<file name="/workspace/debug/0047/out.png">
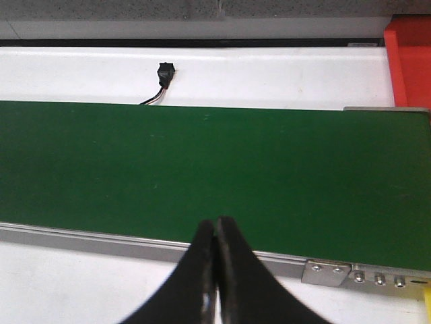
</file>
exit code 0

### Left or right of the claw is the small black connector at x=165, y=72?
Left

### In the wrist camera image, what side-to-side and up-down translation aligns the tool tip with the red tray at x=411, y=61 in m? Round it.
0.25 metres to the right, 0.03 metres up

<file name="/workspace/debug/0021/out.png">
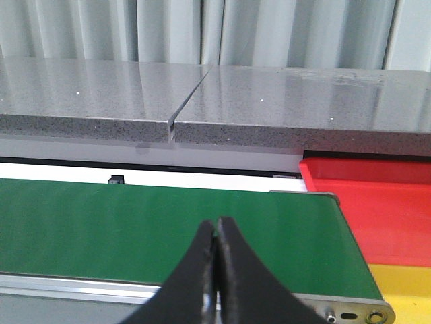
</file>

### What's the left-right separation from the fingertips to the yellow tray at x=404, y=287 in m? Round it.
0.19 metres to the right

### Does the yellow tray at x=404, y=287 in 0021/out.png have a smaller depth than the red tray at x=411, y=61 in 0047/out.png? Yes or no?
Yes

